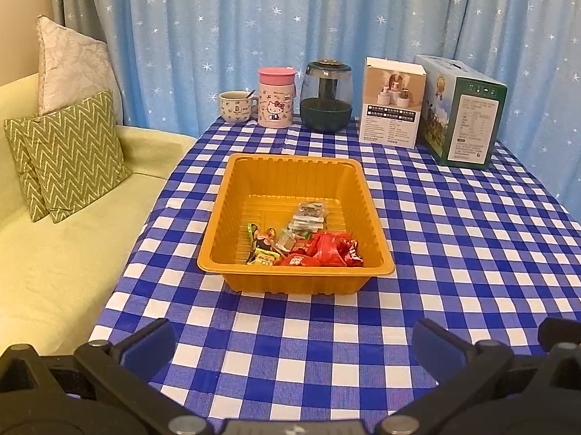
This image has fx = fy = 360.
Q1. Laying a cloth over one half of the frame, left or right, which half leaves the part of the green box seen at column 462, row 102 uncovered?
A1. Left

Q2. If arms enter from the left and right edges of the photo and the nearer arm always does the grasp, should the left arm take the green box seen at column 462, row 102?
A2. No

